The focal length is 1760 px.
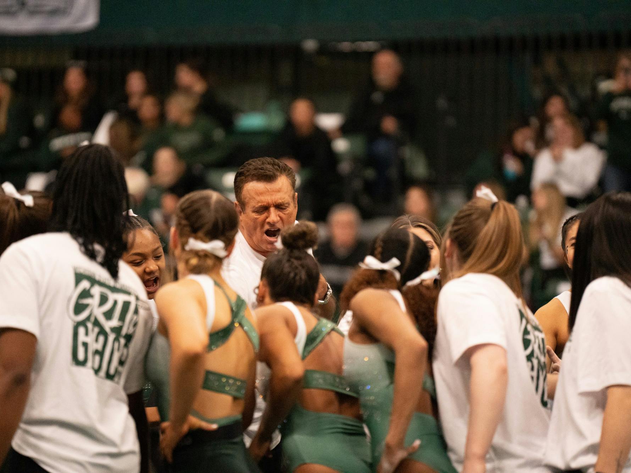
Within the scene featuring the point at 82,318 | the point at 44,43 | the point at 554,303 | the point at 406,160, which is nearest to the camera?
the point at 82,318

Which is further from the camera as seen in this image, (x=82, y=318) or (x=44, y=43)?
(x=44, y=43)

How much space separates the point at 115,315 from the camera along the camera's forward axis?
17.6 feet

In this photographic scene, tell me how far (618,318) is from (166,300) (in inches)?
58.6

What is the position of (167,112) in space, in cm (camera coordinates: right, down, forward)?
(-155, -130, 1835)

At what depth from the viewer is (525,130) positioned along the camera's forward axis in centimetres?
1695

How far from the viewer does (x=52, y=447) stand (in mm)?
5104

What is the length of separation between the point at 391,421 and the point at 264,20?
15725 millimetres

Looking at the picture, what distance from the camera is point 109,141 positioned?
17814 millimetres

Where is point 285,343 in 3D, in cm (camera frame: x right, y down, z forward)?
(-10, 35, 573)

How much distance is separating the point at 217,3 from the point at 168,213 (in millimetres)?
5594

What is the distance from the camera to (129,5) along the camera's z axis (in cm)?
2167

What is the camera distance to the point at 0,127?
62.0 ft

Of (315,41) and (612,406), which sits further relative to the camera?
(315,41)

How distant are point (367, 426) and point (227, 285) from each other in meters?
0.75

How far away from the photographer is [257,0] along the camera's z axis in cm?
2128

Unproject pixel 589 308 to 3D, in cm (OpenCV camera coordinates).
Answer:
(90, 24, 577)

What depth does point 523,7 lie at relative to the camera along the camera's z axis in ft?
63.5

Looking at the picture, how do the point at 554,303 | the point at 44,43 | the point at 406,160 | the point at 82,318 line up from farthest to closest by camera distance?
1. the point at 44,43
2. the point at 406,160
3. the point at 554,303
4. the point at 82,318

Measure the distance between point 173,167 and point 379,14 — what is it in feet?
14.2

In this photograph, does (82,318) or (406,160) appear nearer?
(82,318)

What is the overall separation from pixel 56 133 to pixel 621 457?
13.6 m

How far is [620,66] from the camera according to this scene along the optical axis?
52.2 ft
